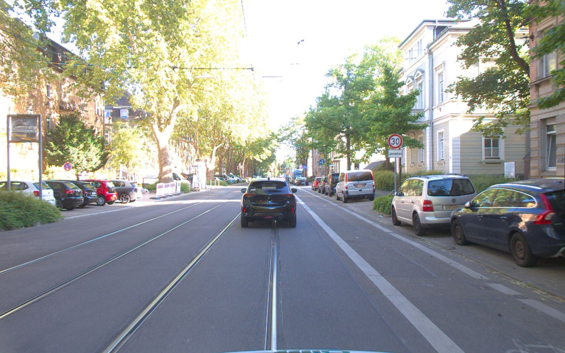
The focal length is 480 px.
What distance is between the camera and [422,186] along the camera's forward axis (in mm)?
13680

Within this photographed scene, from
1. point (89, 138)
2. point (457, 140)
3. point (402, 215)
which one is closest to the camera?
point (402, 215)

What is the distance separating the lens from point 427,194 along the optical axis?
43.2 ft

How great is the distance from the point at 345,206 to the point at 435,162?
32.1ft

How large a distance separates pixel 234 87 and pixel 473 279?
43495 mm

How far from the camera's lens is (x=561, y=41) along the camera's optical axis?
736 cm

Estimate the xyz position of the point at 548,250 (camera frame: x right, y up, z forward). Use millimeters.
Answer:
(4537, -1268, 8242)

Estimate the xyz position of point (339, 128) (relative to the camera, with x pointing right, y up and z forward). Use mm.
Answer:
(3704, 3026, 33601)

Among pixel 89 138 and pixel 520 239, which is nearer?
pixel 520 239

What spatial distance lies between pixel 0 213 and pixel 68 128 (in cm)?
3302

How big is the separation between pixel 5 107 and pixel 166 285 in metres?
39.3

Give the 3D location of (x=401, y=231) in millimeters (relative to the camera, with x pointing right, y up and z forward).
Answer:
(3543, -1701, 14726)

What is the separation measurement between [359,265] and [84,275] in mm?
4644

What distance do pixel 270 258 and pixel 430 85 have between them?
90.0 feet

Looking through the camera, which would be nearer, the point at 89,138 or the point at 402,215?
the point at 402,215

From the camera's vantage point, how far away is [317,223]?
53.4 feet

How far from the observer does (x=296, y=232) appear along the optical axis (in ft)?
43.5

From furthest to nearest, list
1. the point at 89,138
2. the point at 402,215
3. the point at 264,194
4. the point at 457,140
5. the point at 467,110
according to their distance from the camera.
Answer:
the point at 89,138
the point at 457,140
the point at 467,110
the point at 402,215
the point at 264,194

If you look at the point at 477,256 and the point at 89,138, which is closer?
the point at 477,256

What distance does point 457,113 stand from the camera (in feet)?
96.4

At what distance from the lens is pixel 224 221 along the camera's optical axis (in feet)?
53.6

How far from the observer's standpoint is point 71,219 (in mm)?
19404

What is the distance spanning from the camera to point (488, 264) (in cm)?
917
